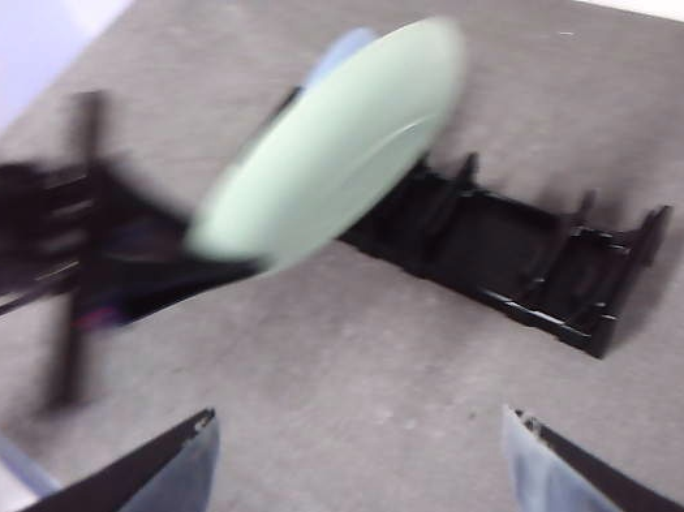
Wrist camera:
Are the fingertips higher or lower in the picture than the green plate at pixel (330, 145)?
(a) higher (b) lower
b
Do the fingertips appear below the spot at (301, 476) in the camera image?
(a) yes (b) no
b
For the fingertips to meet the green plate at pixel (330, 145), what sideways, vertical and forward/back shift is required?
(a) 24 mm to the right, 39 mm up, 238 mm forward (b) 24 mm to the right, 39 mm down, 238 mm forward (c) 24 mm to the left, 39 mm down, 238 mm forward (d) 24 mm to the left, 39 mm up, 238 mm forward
d
